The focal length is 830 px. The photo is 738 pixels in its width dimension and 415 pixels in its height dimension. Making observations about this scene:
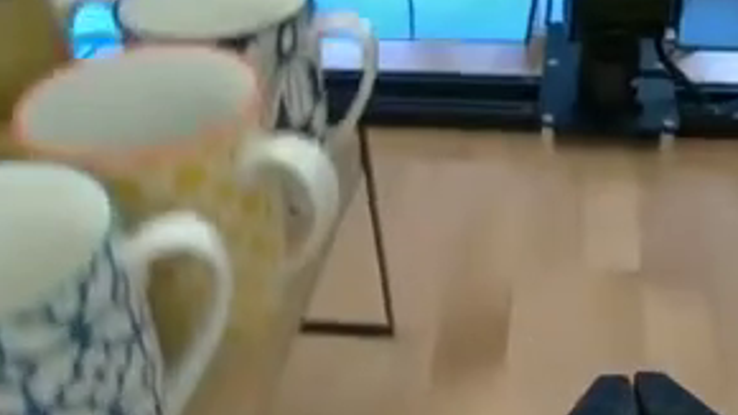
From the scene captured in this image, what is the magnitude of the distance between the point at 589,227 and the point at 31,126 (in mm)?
424

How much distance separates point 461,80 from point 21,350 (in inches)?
24.19

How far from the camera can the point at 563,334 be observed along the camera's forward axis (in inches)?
21.39

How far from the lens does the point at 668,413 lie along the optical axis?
85 mm

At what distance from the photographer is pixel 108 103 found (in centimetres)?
36.1

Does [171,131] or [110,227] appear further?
[171,131]

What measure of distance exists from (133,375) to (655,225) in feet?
1.504

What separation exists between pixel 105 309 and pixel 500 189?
46.6 centimetres

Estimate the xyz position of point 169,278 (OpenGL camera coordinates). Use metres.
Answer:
(-0.069, -0.026, -0.314)

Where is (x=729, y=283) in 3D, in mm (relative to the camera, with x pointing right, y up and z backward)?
(260, -54, -560)

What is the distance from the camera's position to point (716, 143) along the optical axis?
708 mm

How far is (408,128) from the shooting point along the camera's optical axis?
779 millimetres

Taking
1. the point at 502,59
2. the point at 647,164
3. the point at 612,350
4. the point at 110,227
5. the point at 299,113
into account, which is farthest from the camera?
the point at 502,59

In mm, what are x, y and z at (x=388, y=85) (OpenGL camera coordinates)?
(22, 117, -817)

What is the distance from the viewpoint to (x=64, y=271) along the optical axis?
0.843 feet

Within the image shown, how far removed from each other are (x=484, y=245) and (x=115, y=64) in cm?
33.8

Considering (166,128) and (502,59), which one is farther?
(502,59)

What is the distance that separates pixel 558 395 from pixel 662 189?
243 millimetres

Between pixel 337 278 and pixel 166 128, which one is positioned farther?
pixel 337 278

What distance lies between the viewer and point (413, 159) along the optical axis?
0.735 meters

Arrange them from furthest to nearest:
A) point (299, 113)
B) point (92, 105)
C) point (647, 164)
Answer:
1. point (647, 164)
2. point (299, 113)
3. point (92, 105)

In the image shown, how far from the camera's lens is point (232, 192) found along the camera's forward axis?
31.2 cm

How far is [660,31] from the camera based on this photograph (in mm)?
666
